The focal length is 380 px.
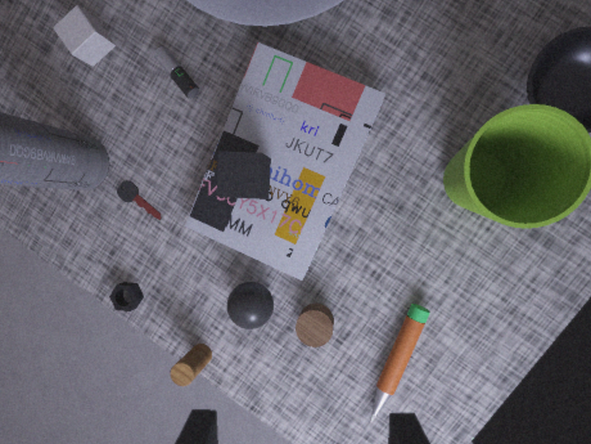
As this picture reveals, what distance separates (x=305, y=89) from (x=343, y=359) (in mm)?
247

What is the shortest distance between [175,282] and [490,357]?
0.30 metres

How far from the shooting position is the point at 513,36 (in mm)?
331

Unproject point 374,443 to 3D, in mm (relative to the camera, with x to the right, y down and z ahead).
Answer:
(75, 210, 358)

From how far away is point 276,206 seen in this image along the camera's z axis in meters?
0.34

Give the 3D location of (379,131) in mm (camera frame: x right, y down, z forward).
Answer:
(75, -80, 347)

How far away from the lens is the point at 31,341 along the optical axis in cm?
128.3

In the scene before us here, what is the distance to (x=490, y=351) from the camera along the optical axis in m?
0.34

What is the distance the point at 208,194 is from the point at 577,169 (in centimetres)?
27.5

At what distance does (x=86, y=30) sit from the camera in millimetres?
347

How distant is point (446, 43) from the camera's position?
33.8 centimetres

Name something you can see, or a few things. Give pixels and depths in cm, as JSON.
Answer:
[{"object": "cube", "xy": [243, 175], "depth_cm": 30.5}, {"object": "marker", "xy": [400, 355], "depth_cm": 33.5}, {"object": "nut", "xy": [120, 299], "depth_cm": 37.9}, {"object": "ball", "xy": [249, 305], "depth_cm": 32.5}, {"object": "cylinder", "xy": [315, 324], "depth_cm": 33.5}, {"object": "cup", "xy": [523, 167], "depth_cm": 30.4}]

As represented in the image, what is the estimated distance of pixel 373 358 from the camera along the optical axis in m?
0.35

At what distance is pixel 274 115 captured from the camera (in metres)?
0.34
